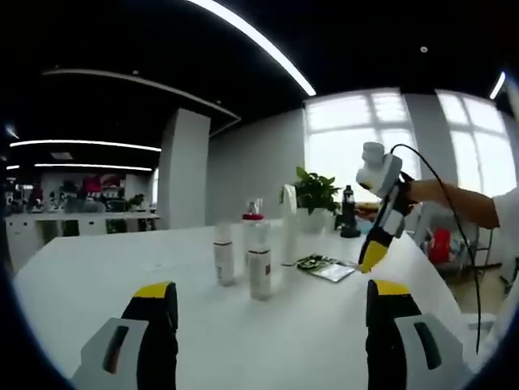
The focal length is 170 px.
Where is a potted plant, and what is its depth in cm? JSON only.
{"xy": [316, 190], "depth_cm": 95.4}
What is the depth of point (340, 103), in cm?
215.9
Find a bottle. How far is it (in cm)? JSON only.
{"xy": [260, 270], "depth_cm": 25.3}
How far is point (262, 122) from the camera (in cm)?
292.4
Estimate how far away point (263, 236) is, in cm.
26.1
